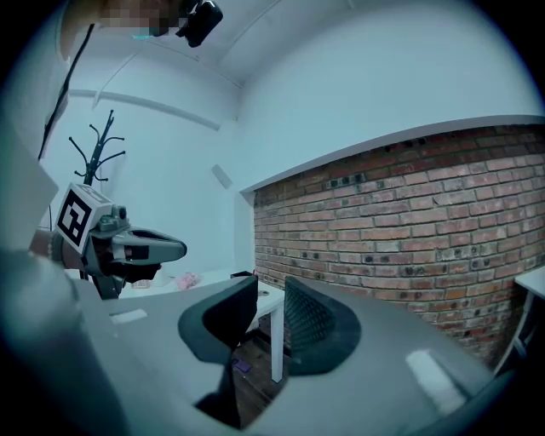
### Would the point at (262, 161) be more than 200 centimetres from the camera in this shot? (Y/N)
N

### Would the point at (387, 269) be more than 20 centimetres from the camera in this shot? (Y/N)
Y

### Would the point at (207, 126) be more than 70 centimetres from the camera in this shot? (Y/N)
Y

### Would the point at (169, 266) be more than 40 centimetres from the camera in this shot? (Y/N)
Y

